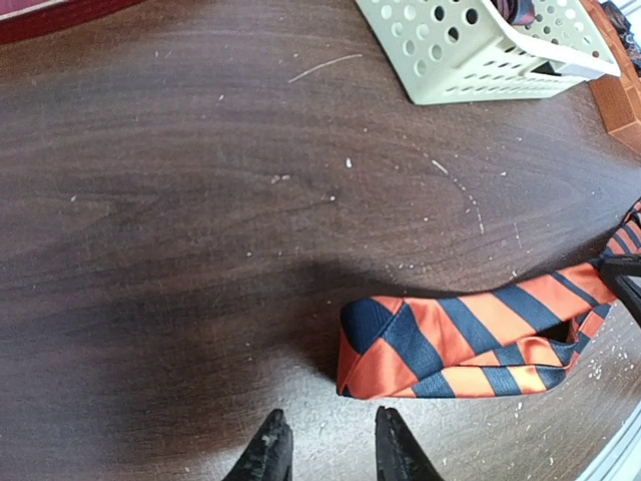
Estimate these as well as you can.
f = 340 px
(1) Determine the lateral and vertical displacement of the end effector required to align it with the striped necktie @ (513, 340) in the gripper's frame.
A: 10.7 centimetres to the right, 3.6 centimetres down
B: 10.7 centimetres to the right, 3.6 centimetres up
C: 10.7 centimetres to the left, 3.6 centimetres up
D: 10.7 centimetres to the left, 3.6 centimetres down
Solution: A: 10.7 centimetres to the right, 3.6 centimetres down
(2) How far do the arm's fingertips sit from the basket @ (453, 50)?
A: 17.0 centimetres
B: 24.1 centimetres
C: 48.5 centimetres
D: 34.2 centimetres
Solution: A: 17.0 centimetres
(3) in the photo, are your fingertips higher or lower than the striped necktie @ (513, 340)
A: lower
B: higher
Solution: A: lower
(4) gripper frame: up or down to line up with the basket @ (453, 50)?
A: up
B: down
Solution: A: up
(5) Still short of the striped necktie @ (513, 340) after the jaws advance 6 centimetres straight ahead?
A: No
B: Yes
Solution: B: Yes
